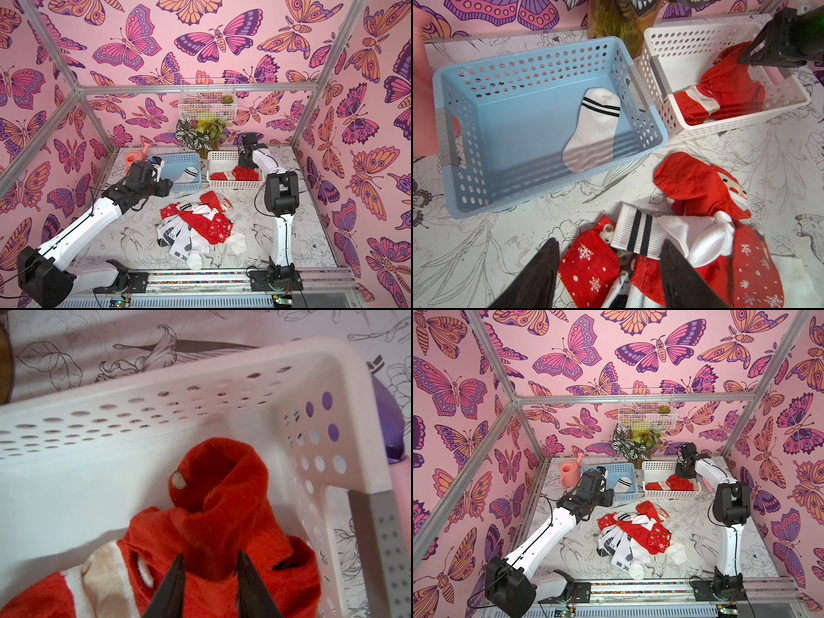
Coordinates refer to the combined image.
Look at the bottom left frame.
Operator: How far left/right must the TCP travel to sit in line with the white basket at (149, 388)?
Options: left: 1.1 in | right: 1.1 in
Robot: left: 1.1 in
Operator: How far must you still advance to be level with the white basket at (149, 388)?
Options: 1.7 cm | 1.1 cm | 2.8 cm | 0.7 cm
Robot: 2.8 cm
